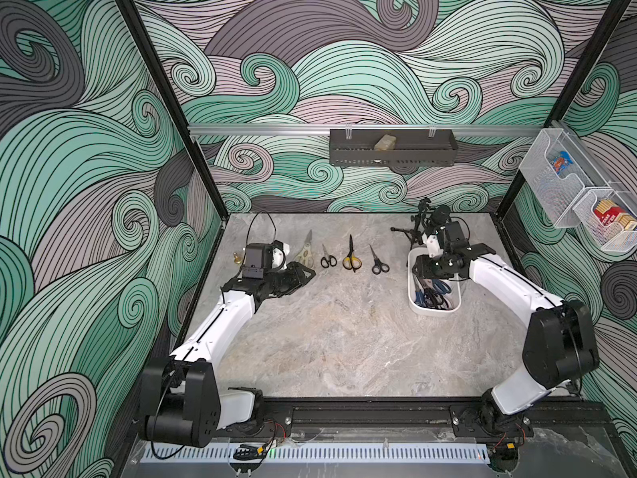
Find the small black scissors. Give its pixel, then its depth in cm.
(327, 261), 108.2 cm
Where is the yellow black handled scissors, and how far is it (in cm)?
(351, 260), 107.3 cm
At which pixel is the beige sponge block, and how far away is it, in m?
(386, 142), 0.927 m
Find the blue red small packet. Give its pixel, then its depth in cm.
(559, 163), 85.6 cm
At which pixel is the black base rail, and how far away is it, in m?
(552, 420), 0.762 m
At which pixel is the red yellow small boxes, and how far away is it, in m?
(608, 211), 0.675 m
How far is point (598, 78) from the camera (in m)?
0.795
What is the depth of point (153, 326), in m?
0.833
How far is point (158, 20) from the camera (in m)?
0.751
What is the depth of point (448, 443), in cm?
72.6
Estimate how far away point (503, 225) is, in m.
1.266
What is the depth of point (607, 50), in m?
0.771
